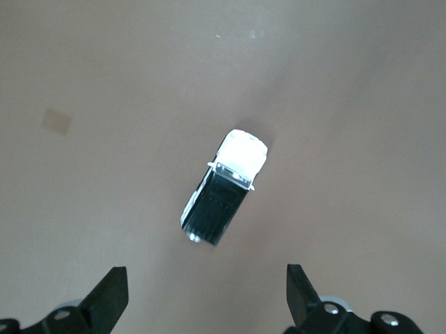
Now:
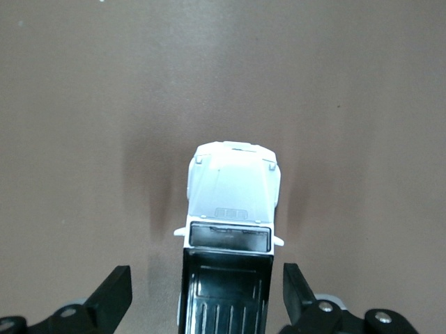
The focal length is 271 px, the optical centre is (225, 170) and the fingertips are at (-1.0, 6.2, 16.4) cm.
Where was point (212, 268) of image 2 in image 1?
[221, 184]
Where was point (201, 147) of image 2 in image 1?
[235, 130]
